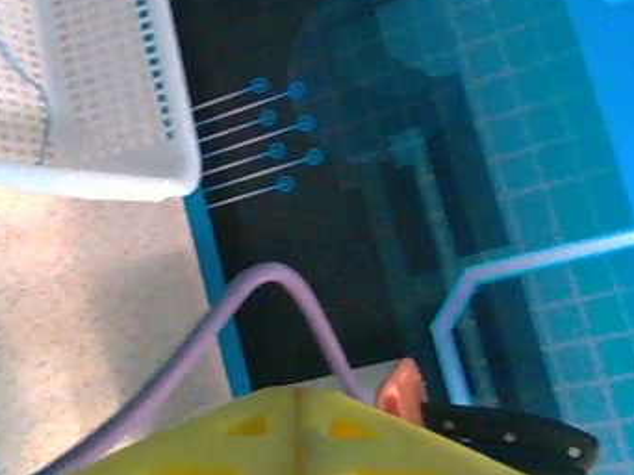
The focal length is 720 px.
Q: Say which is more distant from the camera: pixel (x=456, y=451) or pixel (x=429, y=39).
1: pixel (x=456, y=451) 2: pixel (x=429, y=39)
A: 2
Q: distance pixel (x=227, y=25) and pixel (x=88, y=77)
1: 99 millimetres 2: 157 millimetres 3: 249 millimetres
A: 3
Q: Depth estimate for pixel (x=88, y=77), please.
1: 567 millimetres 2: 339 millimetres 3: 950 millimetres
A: 1
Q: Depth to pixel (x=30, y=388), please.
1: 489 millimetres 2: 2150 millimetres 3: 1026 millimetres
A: 1
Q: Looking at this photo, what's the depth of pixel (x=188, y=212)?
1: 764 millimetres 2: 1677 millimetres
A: 1
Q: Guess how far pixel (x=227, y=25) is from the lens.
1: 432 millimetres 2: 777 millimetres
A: 2
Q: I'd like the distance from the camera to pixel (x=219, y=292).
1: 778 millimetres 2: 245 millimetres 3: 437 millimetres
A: 1
